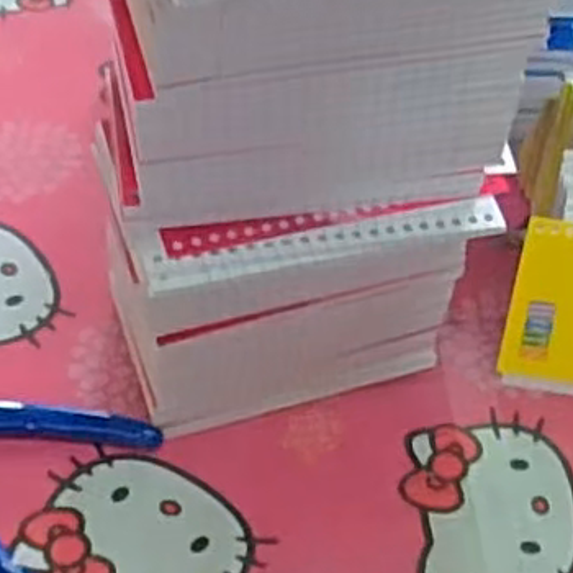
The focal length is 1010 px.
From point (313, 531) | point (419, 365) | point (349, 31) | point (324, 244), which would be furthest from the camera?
point (419, 365)

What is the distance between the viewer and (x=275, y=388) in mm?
452

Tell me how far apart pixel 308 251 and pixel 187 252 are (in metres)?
0.042

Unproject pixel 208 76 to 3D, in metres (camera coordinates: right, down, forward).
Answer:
(-0.023, -0.064, 0.309)

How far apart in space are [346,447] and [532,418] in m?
0.086

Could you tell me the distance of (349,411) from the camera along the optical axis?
45.5 cm

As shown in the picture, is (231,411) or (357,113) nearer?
(357,113)

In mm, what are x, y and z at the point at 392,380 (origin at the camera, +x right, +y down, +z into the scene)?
(49, 43, 465)

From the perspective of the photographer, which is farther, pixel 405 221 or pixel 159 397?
pixel 159 397

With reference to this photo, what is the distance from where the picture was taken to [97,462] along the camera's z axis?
0.435 m

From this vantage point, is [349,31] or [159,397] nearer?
[349,31]

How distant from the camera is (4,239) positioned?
513mm

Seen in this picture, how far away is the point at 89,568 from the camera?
40.5 cm

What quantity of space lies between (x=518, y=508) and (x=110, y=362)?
0.630 ft

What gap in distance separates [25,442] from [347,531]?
141 millimetres

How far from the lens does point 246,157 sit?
339mm

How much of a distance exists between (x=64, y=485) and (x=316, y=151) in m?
0.183

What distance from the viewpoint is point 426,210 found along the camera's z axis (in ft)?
1.212

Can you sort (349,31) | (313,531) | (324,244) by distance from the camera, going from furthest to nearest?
(313,531) → (324,244) → (349,31)

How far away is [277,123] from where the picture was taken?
332 mm

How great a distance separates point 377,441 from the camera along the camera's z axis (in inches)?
17.50

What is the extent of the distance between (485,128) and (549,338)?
0.432 ft

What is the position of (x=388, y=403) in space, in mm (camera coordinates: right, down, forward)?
(47, 53, 457)
